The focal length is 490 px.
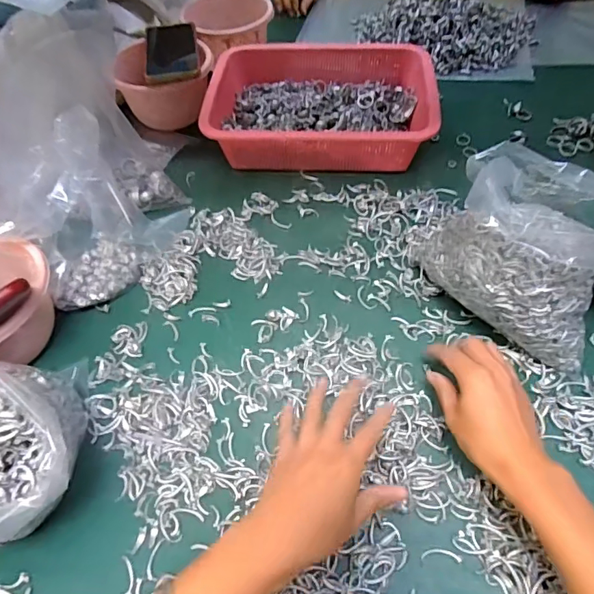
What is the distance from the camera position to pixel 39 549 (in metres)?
0.394

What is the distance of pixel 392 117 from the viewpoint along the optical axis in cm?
66.8

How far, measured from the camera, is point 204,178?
661 millimetres

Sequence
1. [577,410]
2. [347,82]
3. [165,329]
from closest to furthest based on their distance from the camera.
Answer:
[577,410]
[165,329]
[347,82]

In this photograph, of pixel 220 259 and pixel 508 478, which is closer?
pixel 508 478

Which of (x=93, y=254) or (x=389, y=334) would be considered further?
(x=93, y=254)

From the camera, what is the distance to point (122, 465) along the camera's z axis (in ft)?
1.401

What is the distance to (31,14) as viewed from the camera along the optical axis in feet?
2.050

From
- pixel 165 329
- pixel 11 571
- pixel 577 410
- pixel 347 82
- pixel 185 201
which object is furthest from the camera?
pixel 347 82

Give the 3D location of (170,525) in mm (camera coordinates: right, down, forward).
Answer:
(-104, 187, 399)

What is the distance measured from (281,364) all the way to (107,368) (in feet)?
0.578

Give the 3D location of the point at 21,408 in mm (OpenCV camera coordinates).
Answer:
(-194, 79, 342)

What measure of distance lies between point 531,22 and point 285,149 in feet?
1.860

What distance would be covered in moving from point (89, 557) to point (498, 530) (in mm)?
325

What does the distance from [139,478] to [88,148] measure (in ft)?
1.073

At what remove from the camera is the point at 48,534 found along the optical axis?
0.401 meters

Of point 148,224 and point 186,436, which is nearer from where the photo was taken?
point 186,436

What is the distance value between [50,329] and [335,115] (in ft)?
1.481

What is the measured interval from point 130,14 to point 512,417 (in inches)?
30.13

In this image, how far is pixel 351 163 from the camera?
2.126ft

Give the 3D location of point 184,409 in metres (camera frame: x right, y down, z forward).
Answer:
(-0.106, 0.106, 0.456)

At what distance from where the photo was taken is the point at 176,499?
0.410 meters

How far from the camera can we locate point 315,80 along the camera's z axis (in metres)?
0.722
